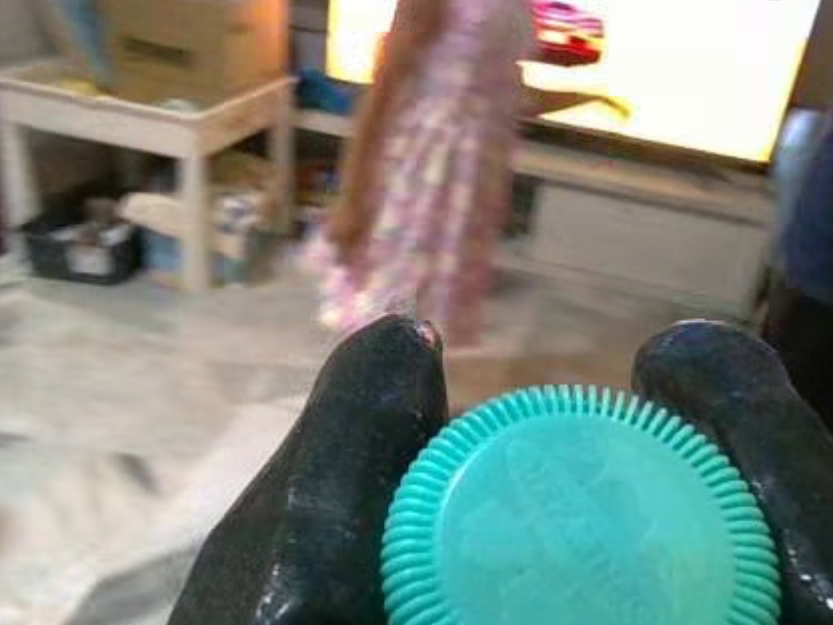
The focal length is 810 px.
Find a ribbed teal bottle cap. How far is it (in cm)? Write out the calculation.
Position in the image: (577, 591)
Edge pixels: (385, 592), (779, 592)
Size in the image = 779 - 385 = 394 px
Real size ~ 3.1 cm
Depth = focal length * real size / size in the image = 810 * 3.1 / 394 = 6.4 cm
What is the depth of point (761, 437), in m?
0.072
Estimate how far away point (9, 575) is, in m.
1.094
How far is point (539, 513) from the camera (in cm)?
6.5
